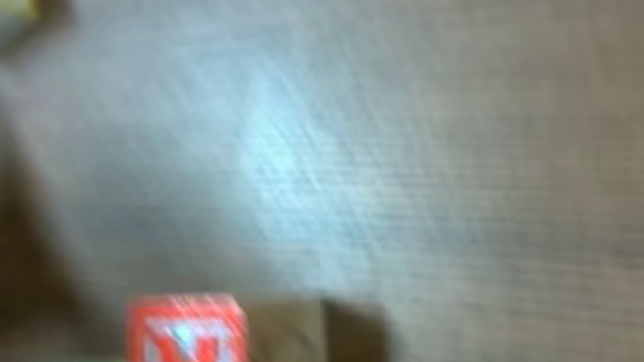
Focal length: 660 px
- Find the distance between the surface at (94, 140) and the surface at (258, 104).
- 0.059 m
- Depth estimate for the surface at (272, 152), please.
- 0.166 m
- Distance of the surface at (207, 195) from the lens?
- 0.176 m
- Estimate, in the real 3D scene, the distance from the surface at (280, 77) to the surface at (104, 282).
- 0.078 m
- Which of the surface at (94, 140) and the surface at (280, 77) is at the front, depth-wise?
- the surface at (280, 77)
